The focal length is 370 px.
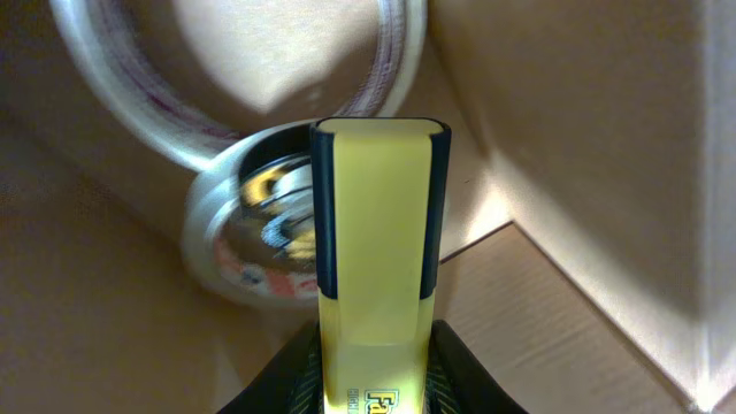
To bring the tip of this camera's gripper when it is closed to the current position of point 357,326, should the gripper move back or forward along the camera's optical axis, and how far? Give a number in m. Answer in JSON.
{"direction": "back", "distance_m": 0.020}

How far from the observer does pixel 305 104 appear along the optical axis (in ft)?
0.440

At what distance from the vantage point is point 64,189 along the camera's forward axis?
126 mm

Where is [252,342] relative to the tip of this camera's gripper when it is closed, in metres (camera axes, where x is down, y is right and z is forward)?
(0.024, -0.050, 0.065)

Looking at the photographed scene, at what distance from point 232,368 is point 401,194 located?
118 millimetres

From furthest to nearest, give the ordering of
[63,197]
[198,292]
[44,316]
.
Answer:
[198,292], [63,197], [44,316]

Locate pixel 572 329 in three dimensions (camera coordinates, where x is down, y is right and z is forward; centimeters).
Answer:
(4.2, 6.9, 12.7)

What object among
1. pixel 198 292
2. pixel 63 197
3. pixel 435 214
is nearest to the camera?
pixel 435 214

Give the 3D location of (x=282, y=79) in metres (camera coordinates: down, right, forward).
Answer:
(-0.044, -0.030, 0.128)

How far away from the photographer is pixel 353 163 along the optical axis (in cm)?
6.2

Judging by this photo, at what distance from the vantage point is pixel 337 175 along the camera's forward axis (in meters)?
0.063

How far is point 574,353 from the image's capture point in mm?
121

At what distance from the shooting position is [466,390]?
60mm

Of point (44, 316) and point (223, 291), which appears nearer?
point (44, 316)

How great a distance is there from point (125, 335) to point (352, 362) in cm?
8.1

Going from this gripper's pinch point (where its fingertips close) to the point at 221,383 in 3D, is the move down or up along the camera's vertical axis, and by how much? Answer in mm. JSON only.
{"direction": "down", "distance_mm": 31}

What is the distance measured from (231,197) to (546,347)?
116 mm

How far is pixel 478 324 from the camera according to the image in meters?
0.143

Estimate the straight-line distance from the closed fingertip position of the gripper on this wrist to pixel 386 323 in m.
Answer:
0.023

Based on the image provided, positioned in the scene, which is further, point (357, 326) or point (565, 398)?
point (565, 398)

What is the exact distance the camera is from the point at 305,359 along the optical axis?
0.235 feet

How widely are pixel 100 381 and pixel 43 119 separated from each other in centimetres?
8.4

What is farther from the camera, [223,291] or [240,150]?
[223,291]

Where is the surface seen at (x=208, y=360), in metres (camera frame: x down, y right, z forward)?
(0.056, -0.060, 0.137)

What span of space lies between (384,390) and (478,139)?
10.3cm

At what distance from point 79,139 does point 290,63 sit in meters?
0.075

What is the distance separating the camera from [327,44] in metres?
0.125
